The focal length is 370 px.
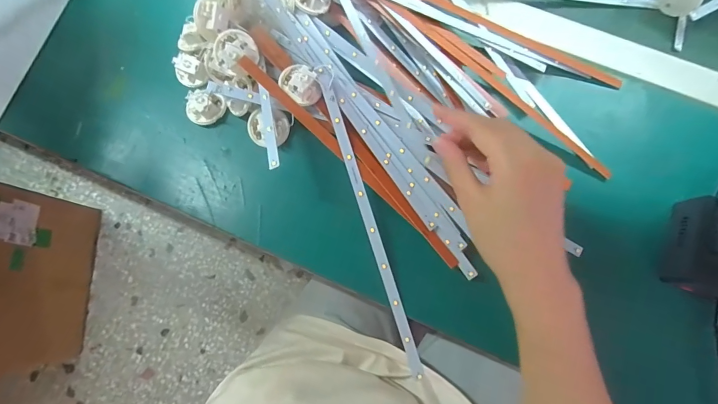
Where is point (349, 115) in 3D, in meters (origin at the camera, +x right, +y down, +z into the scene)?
(-0.008, -0.076, 0.323)

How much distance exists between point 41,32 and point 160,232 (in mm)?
808

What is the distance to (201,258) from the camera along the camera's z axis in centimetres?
106.4

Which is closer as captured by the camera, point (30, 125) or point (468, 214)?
point (468, 214)

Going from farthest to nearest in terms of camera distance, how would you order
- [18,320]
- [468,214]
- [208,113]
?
[18,320], [208,113], [468,214]

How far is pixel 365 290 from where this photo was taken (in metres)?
0.328

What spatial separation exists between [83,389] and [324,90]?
44.58 inches

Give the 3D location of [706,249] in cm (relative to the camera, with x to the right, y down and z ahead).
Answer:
(27.5, 3.7, 29.0)

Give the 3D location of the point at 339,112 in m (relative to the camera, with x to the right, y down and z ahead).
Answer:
(-0.017, -0.078, 0.321)

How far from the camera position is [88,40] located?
1.312 feet

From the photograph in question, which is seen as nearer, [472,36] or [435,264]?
[435,264]

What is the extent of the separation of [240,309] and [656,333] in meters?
0.941

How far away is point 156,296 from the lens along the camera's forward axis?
1036 millimetres

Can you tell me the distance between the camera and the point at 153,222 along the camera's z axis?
1092 millimetres

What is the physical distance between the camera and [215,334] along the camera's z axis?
3.326 ft

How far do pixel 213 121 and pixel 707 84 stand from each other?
19.30 inches

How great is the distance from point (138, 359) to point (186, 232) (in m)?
0.359

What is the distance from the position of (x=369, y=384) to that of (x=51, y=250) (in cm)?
92.5

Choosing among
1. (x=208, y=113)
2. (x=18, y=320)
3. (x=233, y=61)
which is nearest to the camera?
(x=233, y=61)

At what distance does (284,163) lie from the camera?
34.8 cm

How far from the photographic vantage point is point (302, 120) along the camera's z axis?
32.3 centimetres

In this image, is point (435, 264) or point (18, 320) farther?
point (18, 320)

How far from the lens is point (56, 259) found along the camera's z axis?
3.019ft
